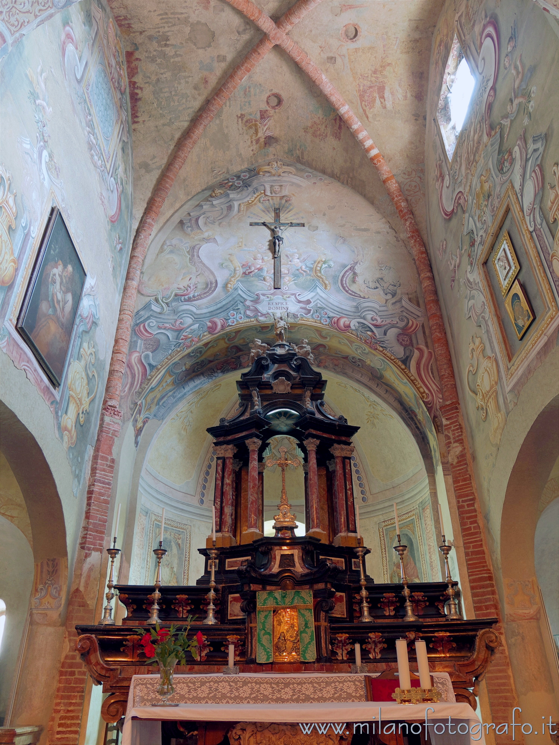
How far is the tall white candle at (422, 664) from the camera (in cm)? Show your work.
Endpoints: (419, 640), (426, 689)
Real size ≈ 32.6 cm
Size in pixels = √((426 − 419)² + (689 − 640)²) = 49 px
Focal length ≈ 600 px
Depth = focal length × real size ÷ size in pixels = 600 × 32.6 ÷ 49 = 399.2 cm
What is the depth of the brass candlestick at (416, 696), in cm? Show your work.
Endpoints: (391, 696), (441, 695)
Real size ≈ 31.7 cm
Size in pixels = √((441 − 391)² + (696 − 695)²) = 50 px
Depth = focal length × real size ÷ size in pixels = 600 × 31.7 ÷ 50 = 380.4 cm
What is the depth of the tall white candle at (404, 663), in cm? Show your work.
Endpoints: (401, 638), (406, 689)
Real size ≈ 33.5 cm
Size in pixels = √((406 − 401)² + (689 − 638)²) = 51 px
Depth = focal length × real size ÷ size in pixels = 600 × 33.5 ÷ 51 = 394.1 cm
